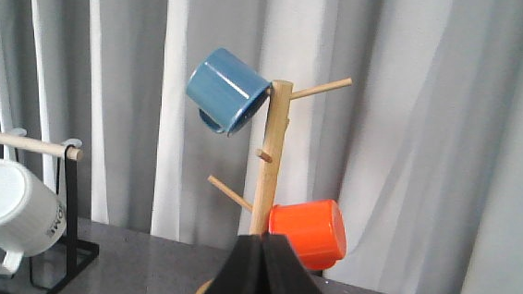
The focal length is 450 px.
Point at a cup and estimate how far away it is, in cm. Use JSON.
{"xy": [15, 214], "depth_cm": 46.1}
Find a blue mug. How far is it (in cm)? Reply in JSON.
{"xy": [228, 91], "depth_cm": 45.4}
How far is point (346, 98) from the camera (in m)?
0.583
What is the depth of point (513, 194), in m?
0.550
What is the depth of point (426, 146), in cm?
55.0
